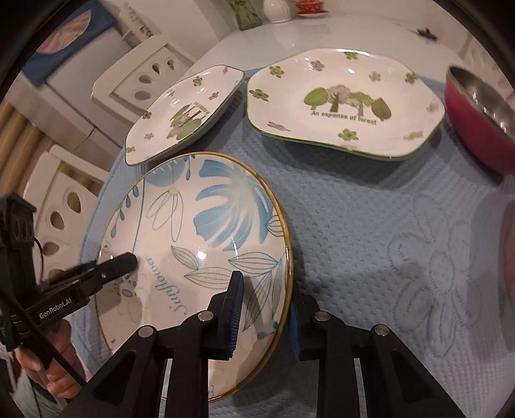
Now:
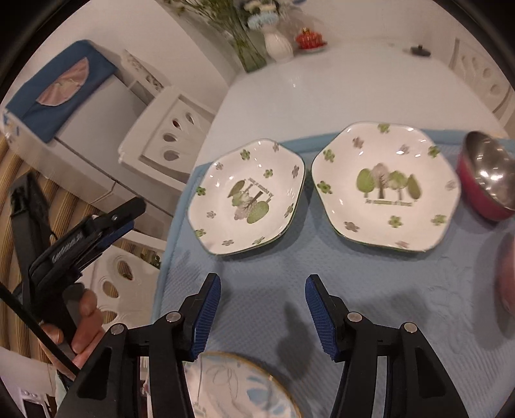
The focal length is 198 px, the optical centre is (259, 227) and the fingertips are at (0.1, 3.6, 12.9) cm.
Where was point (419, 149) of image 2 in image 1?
[394, 77]
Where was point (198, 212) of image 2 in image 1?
[137, 133]
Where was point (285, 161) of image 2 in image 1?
[230, 80]
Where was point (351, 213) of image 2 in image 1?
[286, 119]
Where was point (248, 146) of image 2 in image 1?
[202, 72]
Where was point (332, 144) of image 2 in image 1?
[283, 62]
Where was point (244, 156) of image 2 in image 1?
[196, 82]
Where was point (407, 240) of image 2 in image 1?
[359, 147]
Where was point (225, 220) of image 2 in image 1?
[158, 139]
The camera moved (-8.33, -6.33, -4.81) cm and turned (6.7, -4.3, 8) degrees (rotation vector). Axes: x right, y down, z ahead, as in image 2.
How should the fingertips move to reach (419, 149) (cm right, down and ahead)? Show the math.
In image 1: (394, 77)
Lens distortion: too large to triangulate
Estimated depth ≈ 18.4 cm
Right of the camera ≈ 21.5 cm
Down from the camera ≈ -10.5 cm
From the fingertips = (right, down, depth) − fingertips = (21.5, -10.5, 18.4) − (0.1, 3.6, 12.9) = (21.4, -14.1, 5.5) cm
Would closing now pinch that exact spot? no
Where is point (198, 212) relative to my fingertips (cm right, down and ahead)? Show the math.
In image 1: (137, 133)
Lens distortion: too large to triangulate
Estimated depth ≈ 30.8 cm
Right of the camera ≈ -9.8 cm
Down from the camera ≈ -2.4 cm
From the fingertips = (right, down, depth) − fingertips = (-9.8, -2.4, 30.8) − (0.1, 3.6, 12.9) = (-9.9, -6.0, 17.9) cm
Would closing now pinch that exact spot? no
